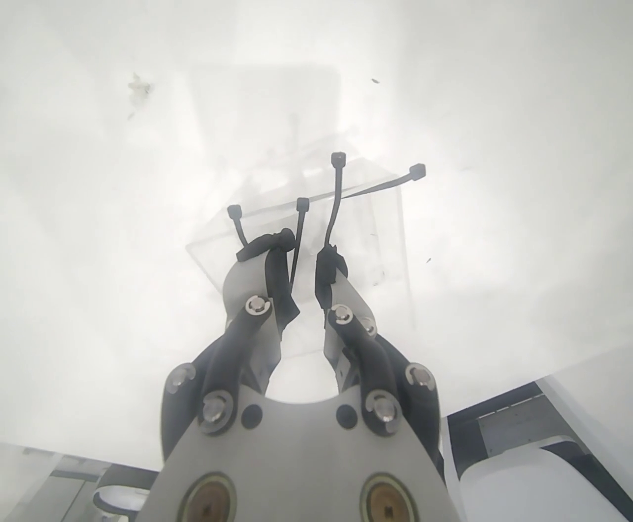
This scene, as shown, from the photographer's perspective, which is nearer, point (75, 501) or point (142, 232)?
point (142, 232)

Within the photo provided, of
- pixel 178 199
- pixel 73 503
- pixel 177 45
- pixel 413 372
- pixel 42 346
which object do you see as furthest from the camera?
pixel 73 503

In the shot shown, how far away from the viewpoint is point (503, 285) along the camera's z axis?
0.550 feet

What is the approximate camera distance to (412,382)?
71 mm

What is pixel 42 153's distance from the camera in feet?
0.39

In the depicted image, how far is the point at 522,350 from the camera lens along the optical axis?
211 mm

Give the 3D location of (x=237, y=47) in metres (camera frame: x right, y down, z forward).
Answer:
(-0.029, -0.092, 0.096)

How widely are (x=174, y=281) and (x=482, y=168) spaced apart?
210mm

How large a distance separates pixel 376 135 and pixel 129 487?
118.48 inches

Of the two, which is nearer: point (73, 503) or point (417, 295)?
point (417, 295)

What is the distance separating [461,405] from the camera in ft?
0.88

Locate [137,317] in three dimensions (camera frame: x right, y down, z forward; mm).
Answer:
(-137, 48, 181)

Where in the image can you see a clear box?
(391, 238)

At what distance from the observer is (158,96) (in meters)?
0.10

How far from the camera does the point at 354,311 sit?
0.318 feet

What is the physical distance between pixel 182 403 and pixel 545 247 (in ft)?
0.73

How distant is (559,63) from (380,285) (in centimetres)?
14.0

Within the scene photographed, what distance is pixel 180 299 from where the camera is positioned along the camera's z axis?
6.76 inches
